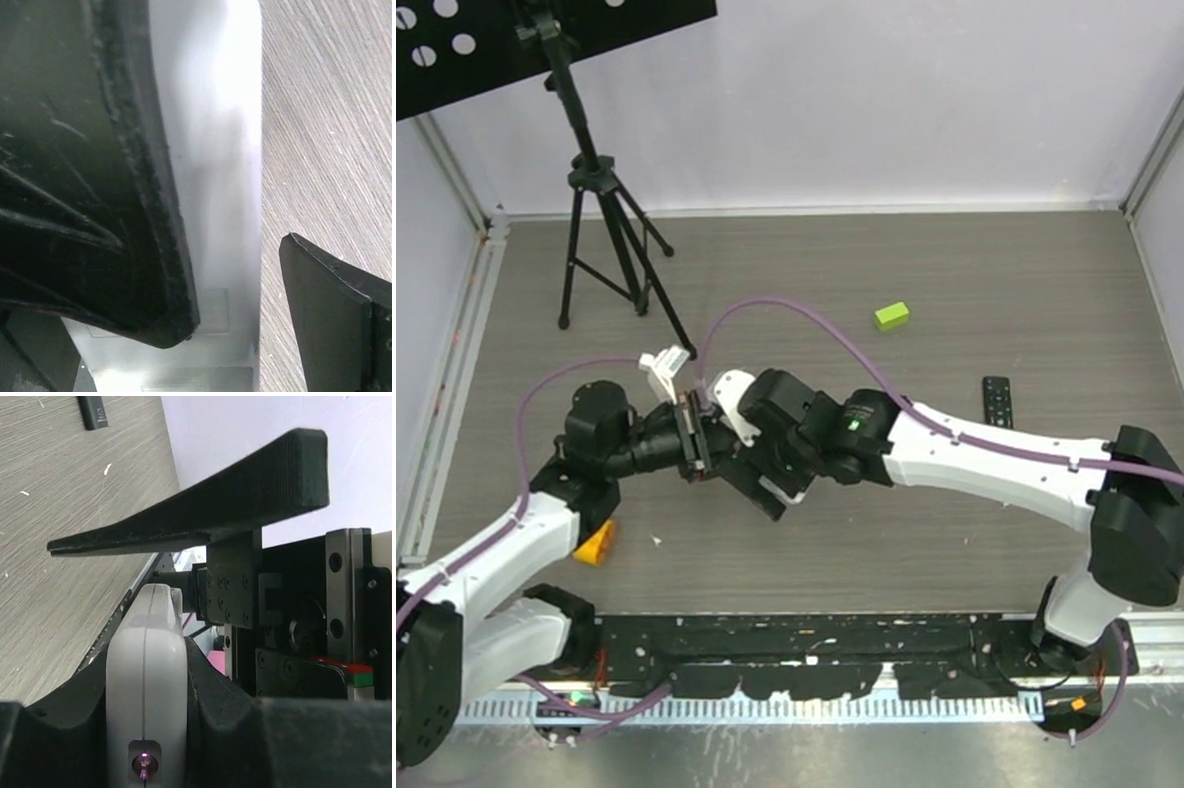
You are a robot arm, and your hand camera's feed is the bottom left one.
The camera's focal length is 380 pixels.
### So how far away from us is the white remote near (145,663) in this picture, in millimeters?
77 mm.

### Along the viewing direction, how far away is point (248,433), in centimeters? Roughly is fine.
Roughly 71 cm from the viewpoint.

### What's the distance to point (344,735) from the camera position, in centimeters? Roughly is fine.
The camera is 3 cm from point (344,735).

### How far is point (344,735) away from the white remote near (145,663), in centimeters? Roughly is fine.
Straight line: 5 cm.

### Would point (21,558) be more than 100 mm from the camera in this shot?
Yes.

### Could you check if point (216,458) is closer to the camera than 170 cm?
Yes.

